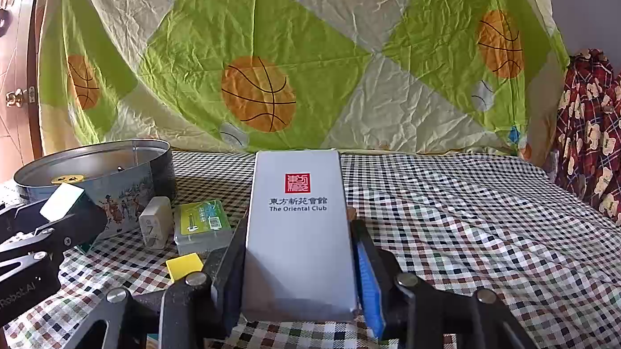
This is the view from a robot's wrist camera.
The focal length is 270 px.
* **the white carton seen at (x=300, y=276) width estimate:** 3.9 centimetres
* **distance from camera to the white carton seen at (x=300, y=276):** 8.9 centimetres
